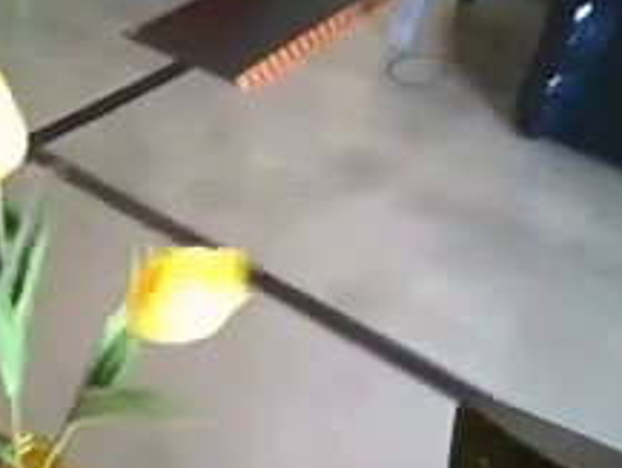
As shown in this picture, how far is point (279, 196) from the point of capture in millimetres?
2544

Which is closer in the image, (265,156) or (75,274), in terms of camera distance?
(75,274)

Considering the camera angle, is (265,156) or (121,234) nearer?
(121,234)

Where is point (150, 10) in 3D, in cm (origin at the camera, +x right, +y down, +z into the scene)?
(-57.1, -79.2, 331.6)

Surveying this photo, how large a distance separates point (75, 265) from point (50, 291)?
11.6 centimetres

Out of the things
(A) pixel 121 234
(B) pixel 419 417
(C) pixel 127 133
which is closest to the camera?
(B) pixel 419 417

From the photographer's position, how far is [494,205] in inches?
106.43

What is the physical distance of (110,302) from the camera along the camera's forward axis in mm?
2055

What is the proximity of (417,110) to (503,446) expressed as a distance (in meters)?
3.001

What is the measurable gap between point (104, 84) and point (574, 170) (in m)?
1.390

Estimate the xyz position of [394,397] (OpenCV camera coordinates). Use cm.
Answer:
(16.3, 34.1, 201.8)

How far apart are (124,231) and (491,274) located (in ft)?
2.959

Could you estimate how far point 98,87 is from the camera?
283.9cm

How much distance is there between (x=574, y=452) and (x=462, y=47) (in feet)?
11.372

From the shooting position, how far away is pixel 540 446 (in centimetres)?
9.9

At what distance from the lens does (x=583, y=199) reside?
110.84 inches

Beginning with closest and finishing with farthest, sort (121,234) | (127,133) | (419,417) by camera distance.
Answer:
1. (419,417)
2. (121,234)
3. (127,133)

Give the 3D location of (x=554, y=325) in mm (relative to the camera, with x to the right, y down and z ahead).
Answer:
(540, 217, 2336)

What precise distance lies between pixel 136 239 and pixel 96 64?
925 millimetres

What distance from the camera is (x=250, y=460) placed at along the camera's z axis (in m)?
1.788

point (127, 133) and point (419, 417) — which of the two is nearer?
point (419, 417)

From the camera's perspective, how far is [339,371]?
6.713 feet

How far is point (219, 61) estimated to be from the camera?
3076 millimetres
